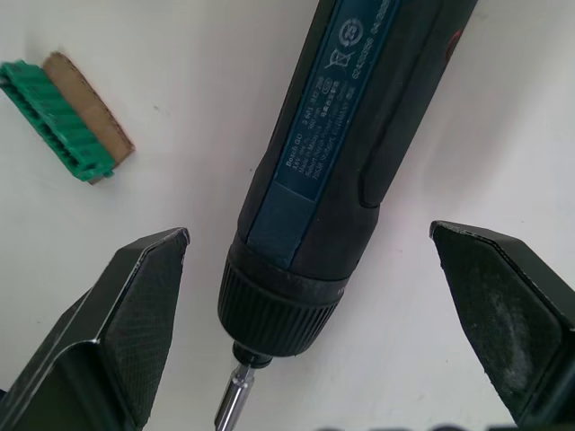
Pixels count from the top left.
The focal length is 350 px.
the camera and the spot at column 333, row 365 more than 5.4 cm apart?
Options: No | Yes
Yes
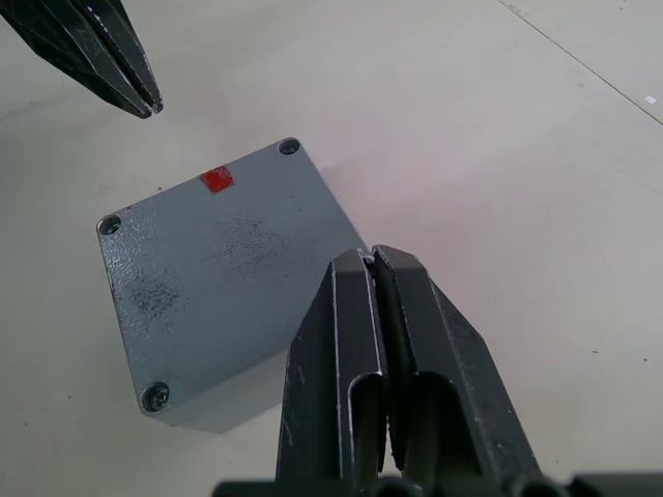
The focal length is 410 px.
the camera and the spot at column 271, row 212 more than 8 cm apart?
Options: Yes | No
Yes
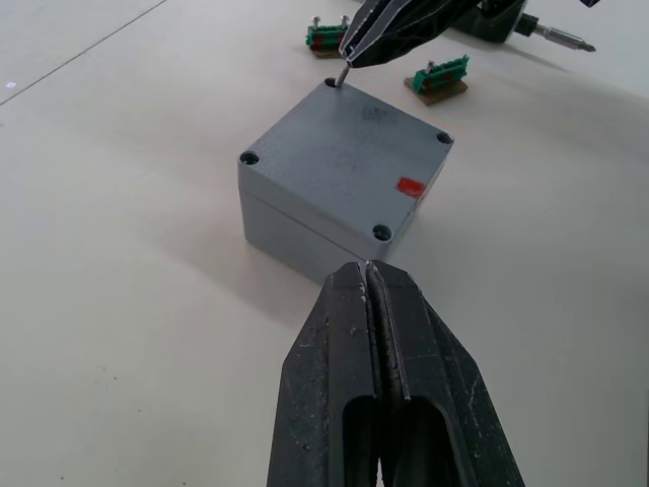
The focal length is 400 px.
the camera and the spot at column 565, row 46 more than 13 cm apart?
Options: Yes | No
Yes
